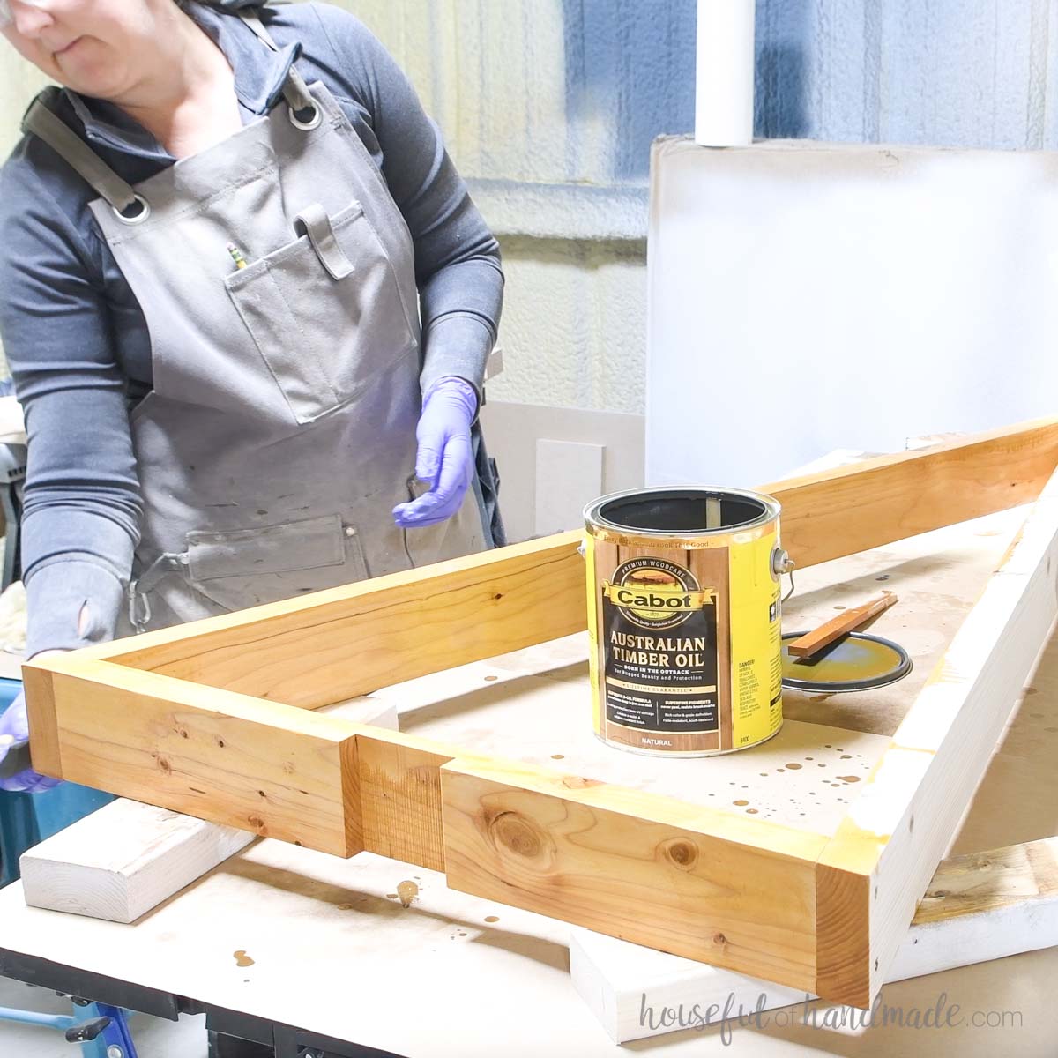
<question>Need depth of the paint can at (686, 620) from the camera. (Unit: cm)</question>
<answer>~157.4 cm</answer>
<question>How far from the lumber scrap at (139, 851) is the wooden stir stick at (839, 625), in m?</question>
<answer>~0.727 m</answer>
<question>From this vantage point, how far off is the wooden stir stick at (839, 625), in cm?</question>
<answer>~186.9 cm</answer>
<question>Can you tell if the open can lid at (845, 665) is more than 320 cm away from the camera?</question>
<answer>no</answer>
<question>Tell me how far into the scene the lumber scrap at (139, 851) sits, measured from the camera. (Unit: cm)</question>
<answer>~151.1 cm</answer>
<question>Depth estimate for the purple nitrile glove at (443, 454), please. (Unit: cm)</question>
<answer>~228.0 cm</answer>
